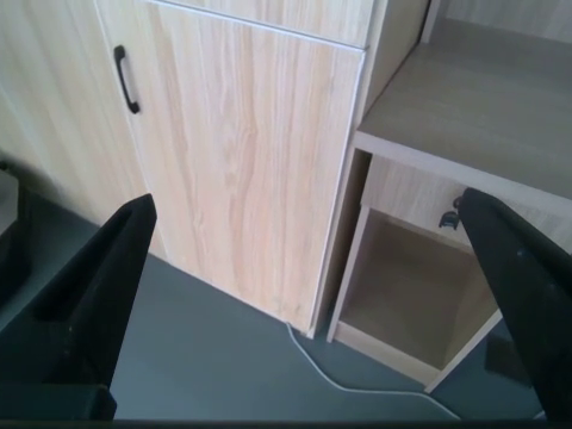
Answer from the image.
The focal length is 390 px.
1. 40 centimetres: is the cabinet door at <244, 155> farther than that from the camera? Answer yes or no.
Yes
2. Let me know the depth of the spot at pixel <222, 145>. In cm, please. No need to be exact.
69
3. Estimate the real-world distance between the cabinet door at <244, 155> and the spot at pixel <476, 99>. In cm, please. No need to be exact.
38
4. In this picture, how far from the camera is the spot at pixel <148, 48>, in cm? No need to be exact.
62
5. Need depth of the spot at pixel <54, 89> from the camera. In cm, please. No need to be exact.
82
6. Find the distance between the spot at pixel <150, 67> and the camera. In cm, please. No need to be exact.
65
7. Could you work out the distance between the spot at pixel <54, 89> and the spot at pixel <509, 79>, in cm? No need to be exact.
88
